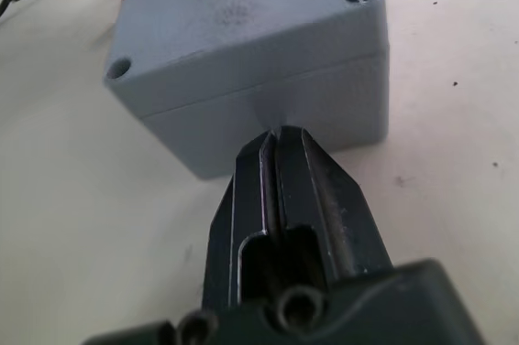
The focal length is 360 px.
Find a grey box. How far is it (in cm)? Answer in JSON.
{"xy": [255, 34], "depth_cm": 7.8}
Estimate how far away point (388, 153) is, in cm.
11.3
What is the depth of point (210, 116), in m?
0.095
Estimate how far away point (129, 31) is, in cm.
9.3
